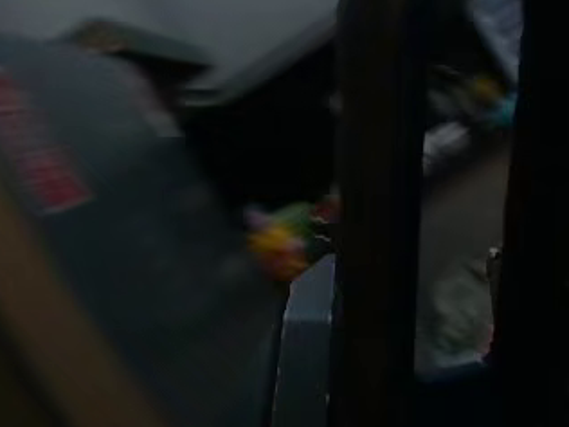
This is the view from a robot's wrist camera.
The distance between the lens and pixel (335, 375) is 7 centimeters.
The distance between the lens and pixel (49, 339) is 51 centimeters.
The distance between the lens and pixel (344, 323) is 7 centimeters.
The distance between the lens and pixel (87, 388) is 52 centimeters.
